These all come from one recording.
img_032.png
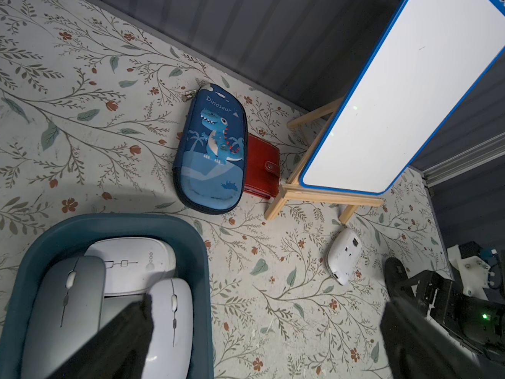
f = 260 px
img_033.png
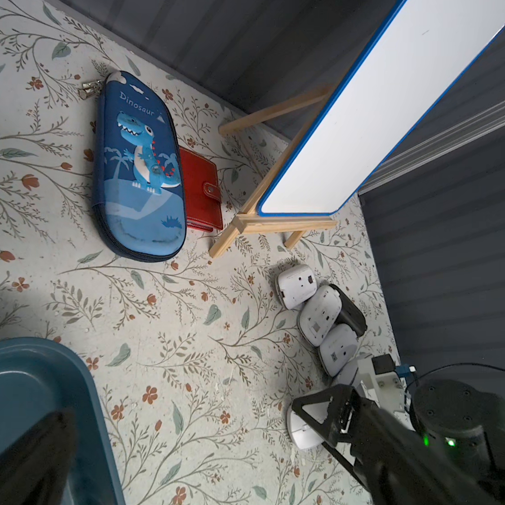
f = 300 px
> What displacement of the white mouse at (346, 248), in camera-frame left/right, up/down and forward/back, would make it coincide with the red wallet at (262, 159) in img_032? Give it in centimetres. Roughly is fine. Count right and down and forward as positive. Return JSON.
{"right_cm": -15, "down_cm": -15, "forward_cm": 0}
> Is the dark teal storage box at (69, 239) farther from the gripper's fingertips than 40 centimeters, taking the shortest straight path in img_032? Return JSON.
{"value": false}
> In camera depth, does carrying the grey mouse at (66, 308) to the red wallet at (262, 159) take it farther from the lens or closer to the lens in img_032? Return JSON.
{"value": "farther"}
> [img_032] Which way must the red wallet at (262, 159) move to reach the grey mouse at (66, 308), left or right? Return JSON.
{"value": "left"}
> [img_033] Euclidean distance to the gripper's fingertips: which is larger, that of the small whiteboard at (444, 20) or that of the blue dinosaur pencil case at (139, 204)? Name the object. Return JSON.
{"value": "small whiteboard"}
